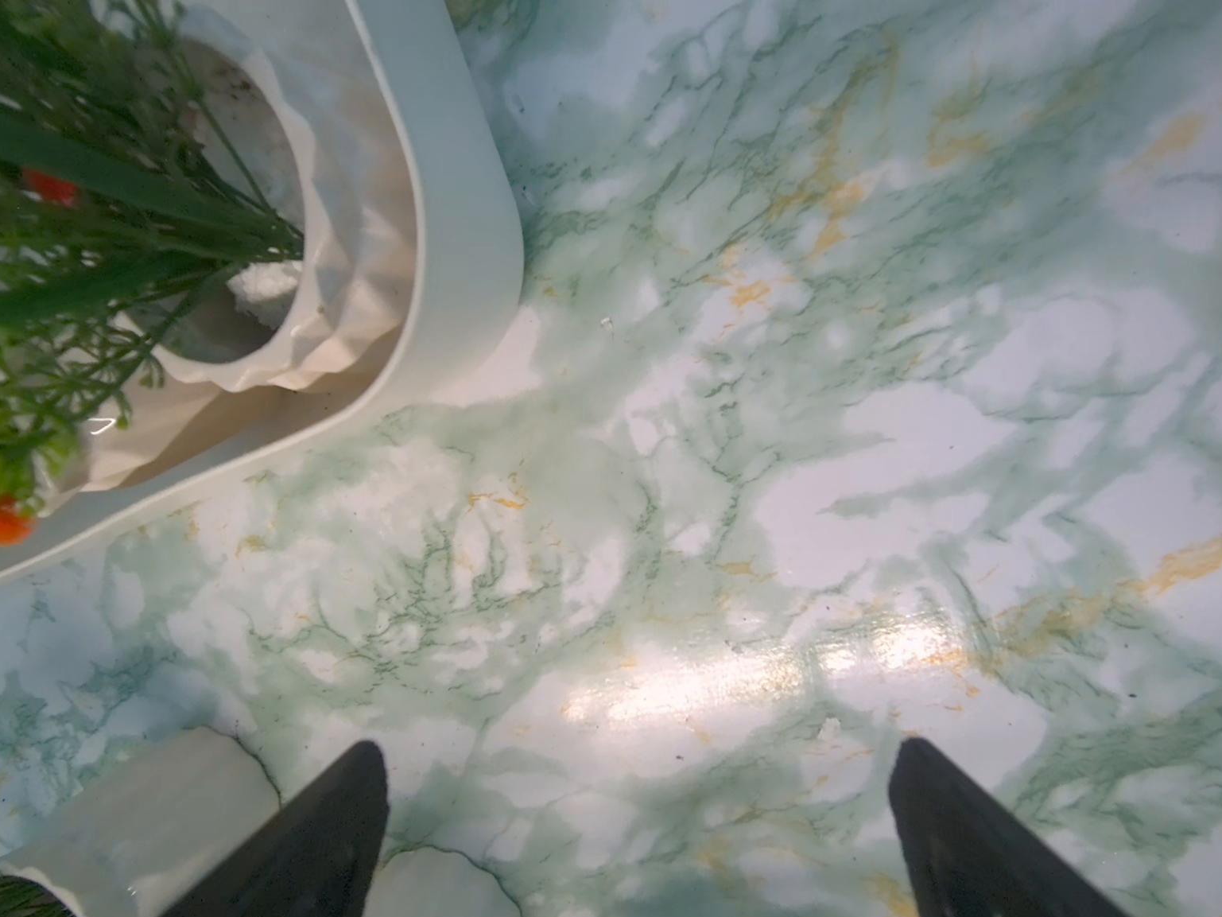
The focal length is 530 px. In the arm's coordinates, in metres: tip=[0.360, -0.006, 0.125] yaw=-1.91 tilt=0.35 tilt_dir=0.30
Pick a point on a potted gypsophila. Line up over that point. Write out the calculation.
Potted gypsophila: pixel (41, 223)
Where the gripper would land: (687, 553)
Gap right in the picture: about -0.103 m
Gap up in the picture: about 0.089 m
Picture right, in the arm's axes = (cos(yaw), sin(yaw)) = (cos(-1.91), sin(-1.91)) = (-0.333, -0.943)
Picture up, in the arm's axes = (-sin(yaw), cos(yaw)) = (0.943, -0.333)
Move = gap right * picture right + gap up * picture up = -0.103 * (-0.333, -0.943) + 0.089 * (0.943, -0.333) = (0.118, 0.067) m
Target = tip + move = (0.360, -0.006) + (0.118, 0.067) = (0.478, 0.061) m
Distance to move = sqrt(0.118^2 + 0.067^2) = 0.136 m
Lined up already (within 0.02 m)? 0.136 >= 0.02, so no
